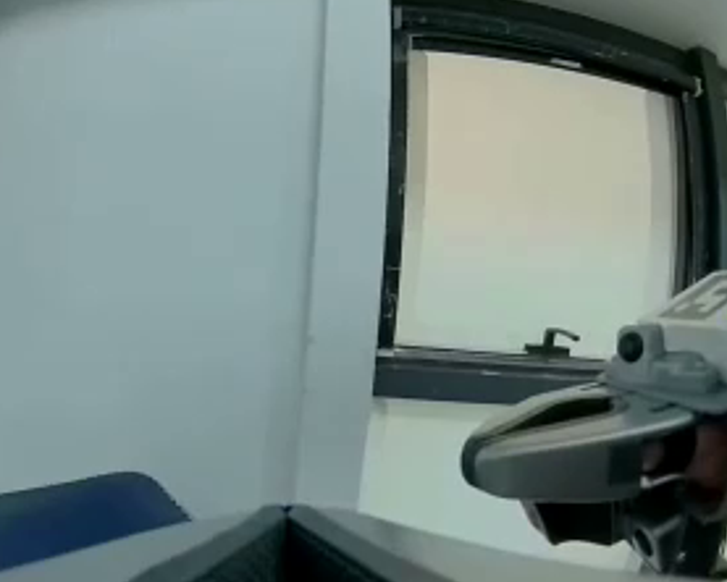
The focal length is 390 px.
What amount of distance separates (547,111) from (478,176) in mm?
251

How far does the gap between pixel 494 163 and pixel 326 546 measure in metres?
0.94

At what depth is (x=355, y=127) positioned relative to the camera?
0.53 metres

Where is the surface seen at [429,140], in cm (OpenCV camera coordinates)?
(15.5, -34.1, 88.8)

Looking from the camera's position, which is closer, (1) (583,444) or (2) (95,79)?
(1) (583,444)

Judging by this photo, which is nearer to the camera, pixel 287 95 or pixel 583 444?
pixel 583 444

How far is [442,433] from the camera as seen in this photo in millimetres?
877

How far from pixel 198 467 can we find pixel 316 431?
0.19 meters

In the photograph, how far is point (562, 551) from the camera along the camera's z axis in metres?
0.90

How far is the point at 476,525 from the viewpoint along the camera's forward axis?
2.902 feet

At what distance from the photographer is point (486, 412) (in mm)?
882

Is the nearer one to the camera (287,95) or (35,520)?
(35,520)

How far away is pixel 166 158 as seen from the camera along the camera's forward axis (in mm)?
522

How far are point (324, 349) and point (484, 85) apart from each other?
2.487ft

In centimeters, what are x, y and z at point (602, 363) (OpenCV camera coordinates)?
(56.8, 16.3, 89.5)

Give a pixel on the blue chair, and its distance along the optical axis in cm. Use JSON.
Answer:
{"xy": [27, 530], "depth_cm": 26.7}

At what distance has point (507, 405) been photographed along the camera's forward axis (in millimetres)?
925

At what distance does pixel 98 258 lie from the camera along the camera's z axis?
51.2cm
